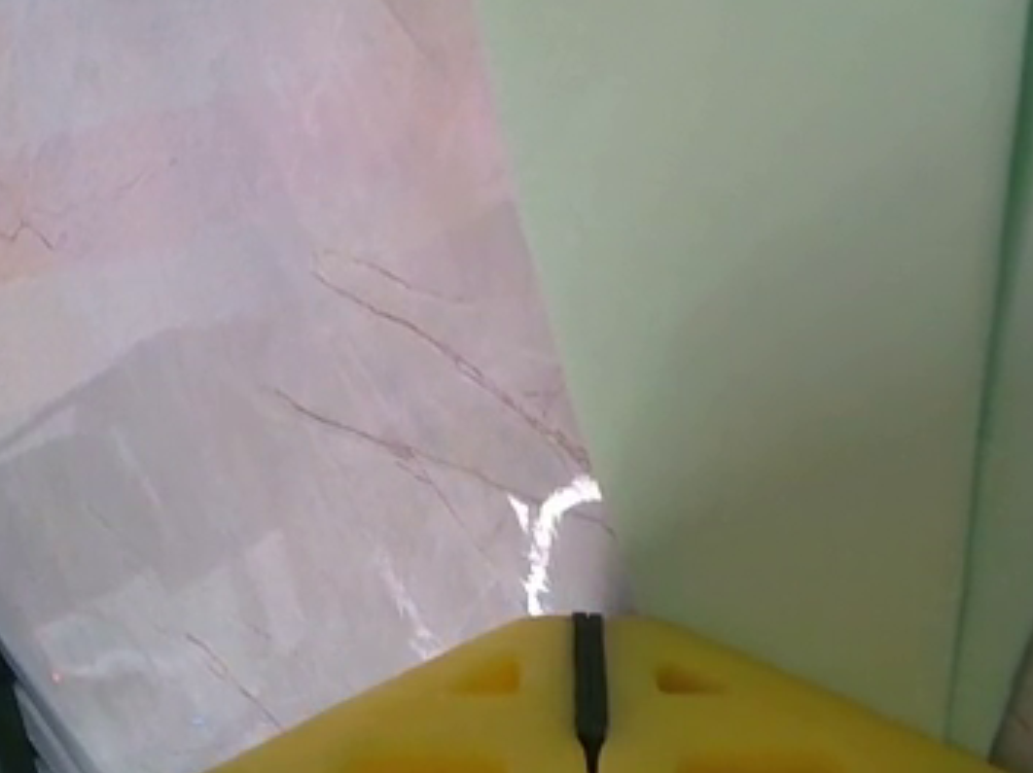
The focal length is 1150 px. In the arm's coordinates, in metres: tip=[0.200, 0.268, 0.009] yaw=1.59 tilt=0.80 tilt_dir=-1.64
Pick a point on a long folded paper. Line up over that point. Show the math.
Long folded paper: at (798, 71)
Where the gripper would land: (623, 663)
Offset right in the picture ≈ 0.016 m
Offset up in the picture ≈ 0.053 m
Picture right, in the arm's axes = (cos(yaw), sin(yaw)) = (cos(1.59), sin(1.59)) = (-0.019, 1.000)
Picture up, in the arm's axes = (-sin(yaw), cos(yaw)) = (-1.000, -0.019)
Move = offset right · picture right + offset up · picture up = 0.016 · (-0.019, 1.000) + 0.053 · (-1.000, -0.019) = (-0.053, 0.015) m
Goal = tip + move = (0.200, 0.268) + (-0.053, 0.015) = (0.147, 0.283) m
Length of the move = √((-0.053)² + 0.015²) = 0.055 m
Lined up before moving (within 0.02 m)? 0.055 ≥ 0.02, so no
